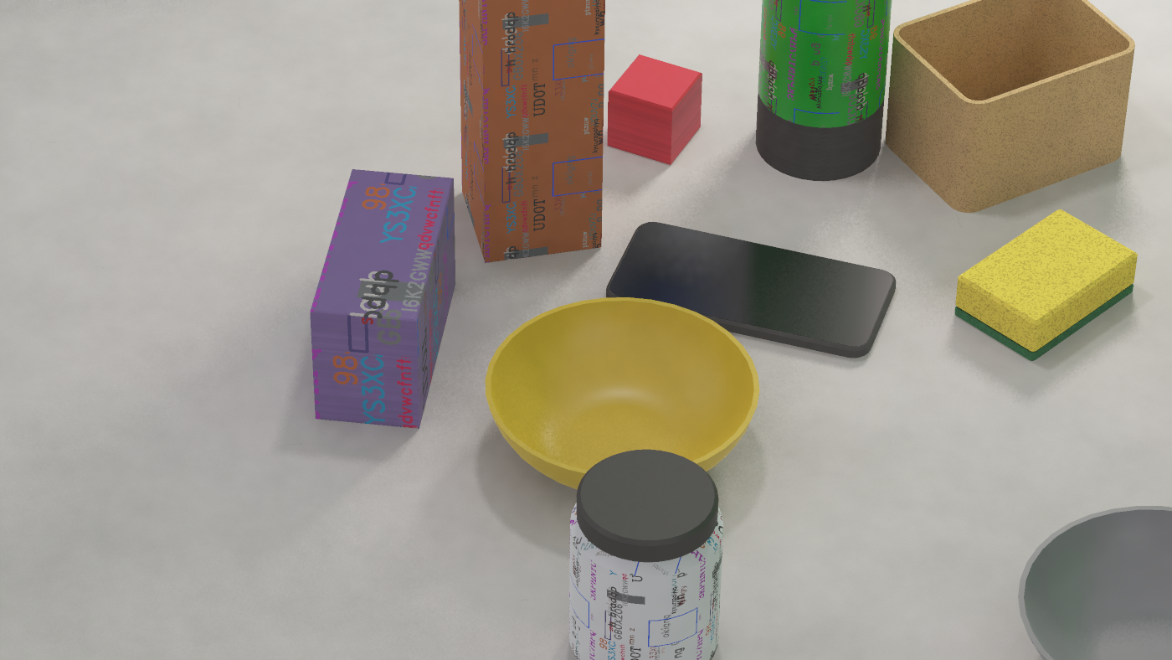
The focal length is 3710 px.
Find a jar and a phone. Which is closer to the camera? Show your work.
Jar: pixel (645, 559), depth ≈ 183.4 cm
Phone: pixel (757, 288), depth ≈ 213.1 cm
Depths: 183.4 < 213.1
Closer to the camera: jar
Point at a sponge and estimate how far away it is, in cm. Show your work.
Position in the image: (1046, 284)
Endpoints: (980, 329), (1110, 238)
Apparent span = √((1110 - 980)² + (329 - 238)²) = 159 px
Actual span ≈ 9.6 cm
Depth = focal length · actual span / apparent span = 3710 · 9.6 / 159 = 224.0 cm
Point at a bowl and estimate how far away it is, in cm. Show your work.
Position in the image: (619, 385)
Endpoints: (490, 407), (755, 370)
Apparent span = √((755 - 490)² + (407 - 370)²) = 268 px
Actual span ≈ 14.6 cm
Depth = focal length · actual span / apparent span = 3710 · 14.6 / 268 = 202.1 cm
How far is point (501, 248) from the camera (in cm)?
215.5
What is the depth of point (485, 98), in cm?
208.3
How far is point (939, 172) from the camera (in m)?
2.202
